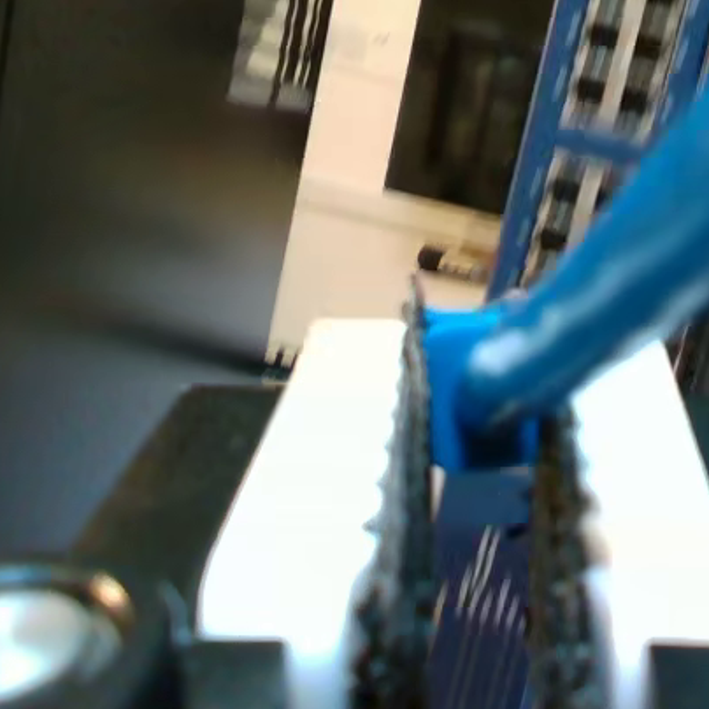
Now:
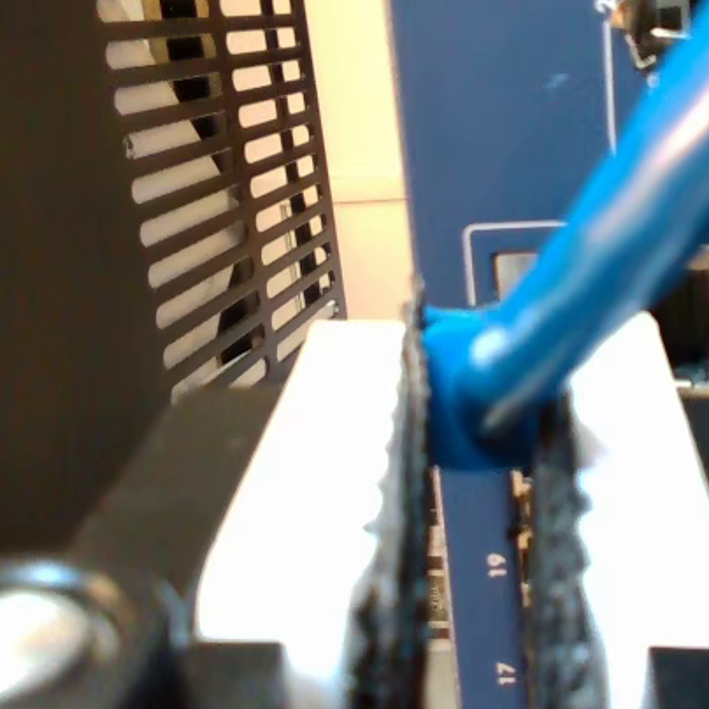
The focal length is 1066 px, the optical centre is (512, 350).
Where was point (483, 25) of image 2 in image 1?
out of view
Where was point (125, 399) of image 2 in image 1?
[216, 52]
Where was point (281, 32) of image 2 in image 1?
out of view
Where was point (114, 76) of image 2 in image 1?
out of view
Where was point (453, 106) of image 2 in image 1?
out of view
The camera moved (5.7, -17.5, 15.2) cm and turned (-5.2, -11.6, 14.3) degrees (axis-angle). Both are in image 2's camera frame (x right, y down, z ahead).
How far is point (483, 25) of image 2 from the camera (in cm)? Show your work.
Same point in image 1: out of view, so can't triangulate
Estimated depth: about 11.1 cm
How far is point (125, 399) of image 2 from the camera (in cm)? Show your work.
Same point in image 1: (216, 52)
Lens distortion: small
Without the rotation = (216, 52) rotated by (5.2, 11.6, -14.3) degrees = (358, 16)
Parallax in y = 16 - 399 = -383 px
Pixels from centre = 16 - 350 = -334 px
Depth = (focal length * move down - pixels from centre * move ahead) / parallax = (1066 * (-17.5) - (-334) * 15.2) / (-383) = (-18655 - (-5076.8)) / (-383) = -13578.2 / (-383) = 35.5 cm
